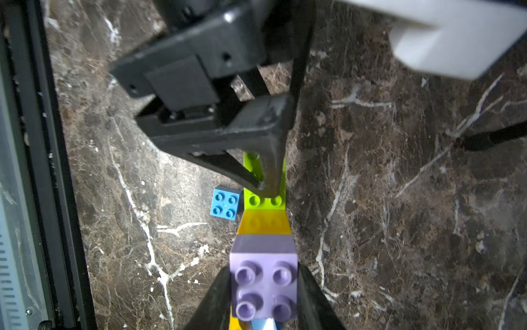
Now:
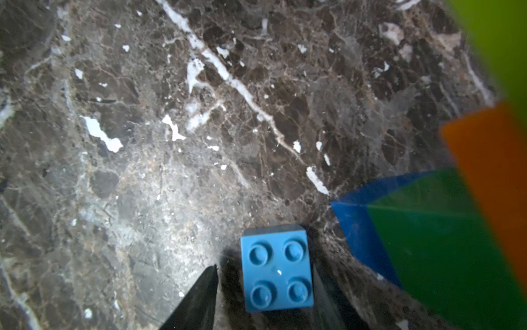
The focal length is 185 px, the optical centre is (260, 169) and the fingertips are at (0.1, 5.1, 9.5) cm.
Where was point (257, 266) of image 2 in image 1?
[217, 201]
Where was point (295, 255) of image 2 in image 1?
[232, 201]
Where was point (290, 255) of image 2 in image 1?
[230, 201]
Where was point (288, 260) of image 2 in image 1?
[229, 202]
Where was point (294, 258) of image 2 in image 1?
[231, 202]
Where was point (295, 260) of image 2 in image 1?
[231, 203]
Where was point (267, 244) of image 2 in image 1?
[223, 194]
